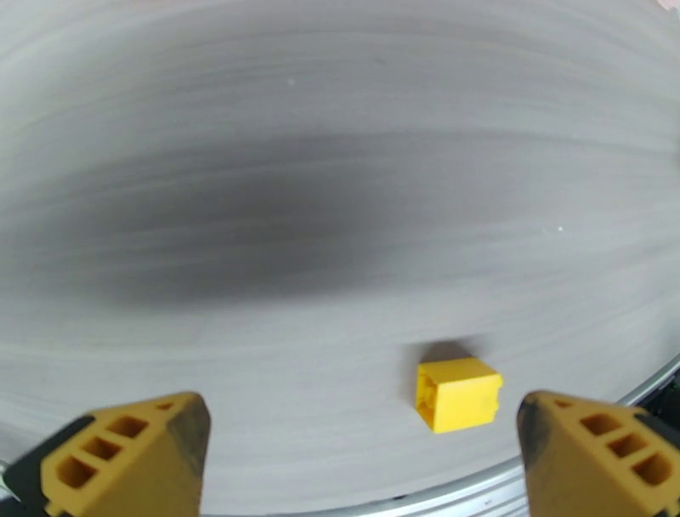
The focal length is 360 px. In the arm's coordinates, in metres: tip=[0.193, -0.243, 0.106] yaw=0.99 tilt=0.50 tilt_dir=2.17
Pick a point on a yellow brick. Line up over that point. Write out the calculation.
Yellow brick: at (456, 392)
Where the gripper would land: (321, 334)
Offset right in the image: about 0.067 m
Offset up in the image: about -0.030 m
Image right, in the arm's axes = (cos(yaw), sin(yaw)) = (cos(0.99), sin(0.99)) = (0.549, 0.836)
Image up, in the arm's axes = (-sin(yaw), cos(yaw)) = (-0.836, 0.549)
Move = offset right * image right + offset up * image up = 0.067 * (0.549, 0.836) + (-0.030) * (-0.836, 0.549) = (0.062, 0.040) m
Goal = tip + move = (0.193, -0.243) + (0.062, 0.040) = (0.255, -0.203) m
Distance to move = sqrt(0.062^2 + 0.040^2) = 0.074 m
Lined up before the move (within 0.02 m)? 0.074 >= 0.02, so no
